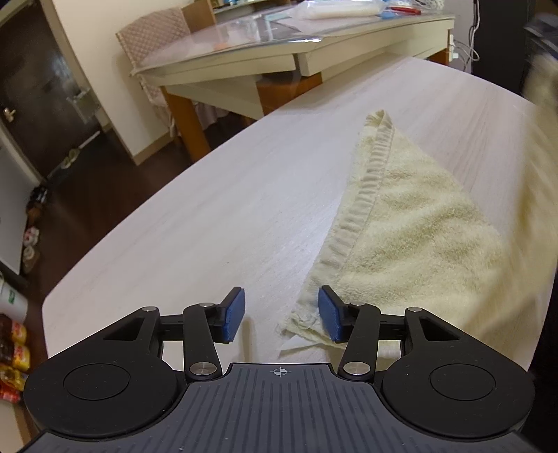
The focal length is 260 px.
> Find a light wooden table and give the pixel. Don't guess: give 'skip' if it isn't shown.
(226,216)
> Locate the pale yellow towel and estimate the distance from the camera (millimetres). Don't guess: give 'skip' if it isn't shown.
(418,223), 172 mm
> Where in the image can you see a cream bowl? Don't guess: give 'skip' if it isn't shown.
skip
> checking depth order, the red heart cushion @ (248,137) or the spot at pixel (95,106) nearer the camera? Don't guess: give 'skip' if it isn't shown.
skip
